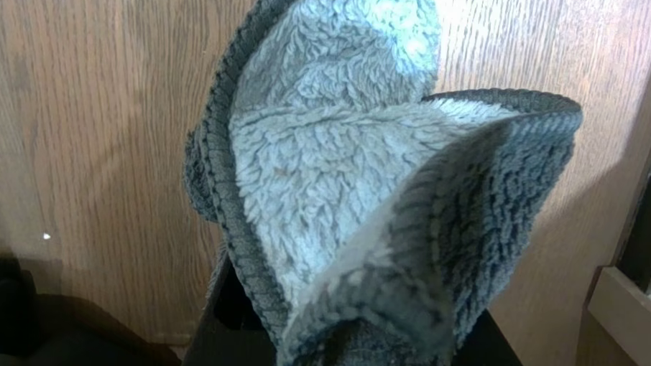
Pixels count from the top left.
Pick the farther one: the spot at pixel (x=124, y=19) or the spot at pixel (x=128, y=270).
The spot at pixel (x=128, y=270).

Pick the farther one: the spot at pixel (x=593, y=217) or the spot at pixel (x=103, y=87).
The spot at pixel (x=593, y=217).

Pick the farther one: the spot at pixel (x=113, y=24) or the spot at pixel (x=39, y=313).
The spot at pixel (x=39, y=313).

